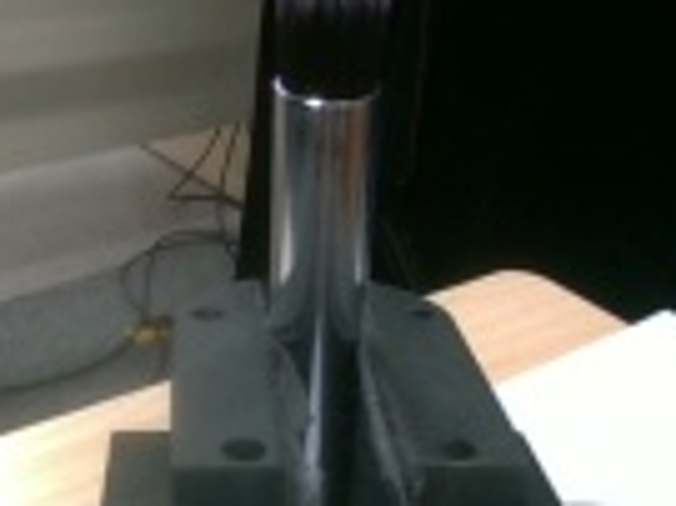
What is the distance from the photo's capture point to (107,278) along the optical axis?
1.949m

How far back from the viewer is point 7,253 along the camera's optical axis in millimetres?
1869

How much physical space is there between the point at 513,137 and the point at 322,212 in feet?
4.397

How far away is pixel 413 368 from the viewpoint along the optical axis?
91mm

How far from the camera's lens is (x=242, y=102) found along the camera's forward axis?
193.7 cm

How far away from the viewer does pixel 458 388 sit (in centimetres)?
8.8

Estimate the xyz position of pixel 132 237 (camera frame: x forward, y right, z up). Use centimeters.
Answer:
(204.6, -39.6, 2.8)

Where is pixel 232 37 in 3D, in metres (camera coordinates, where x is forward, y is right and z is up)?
(1.853, -0.184, 0.364)

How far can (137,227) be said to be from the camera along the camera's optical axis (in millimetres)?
2067

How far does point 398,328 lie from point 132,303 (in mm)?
1840

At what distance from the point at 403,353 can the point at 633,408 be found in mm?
490

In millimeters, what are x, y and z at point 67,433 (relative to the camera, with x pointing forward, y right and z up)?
(489, -126, -84)

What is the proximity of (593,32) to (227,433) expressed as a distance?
4.142ft

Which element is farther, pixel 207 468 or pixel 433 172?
pixel 433 172

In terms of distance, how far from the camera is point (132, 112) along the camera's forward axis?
5.793ft

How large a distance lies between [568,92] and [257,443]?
1.286 meters

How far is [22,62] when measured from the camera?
1564mm

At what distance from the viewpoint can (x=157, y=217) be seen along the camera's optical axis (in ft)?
6.915

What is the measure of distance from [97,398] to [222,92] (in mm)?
591
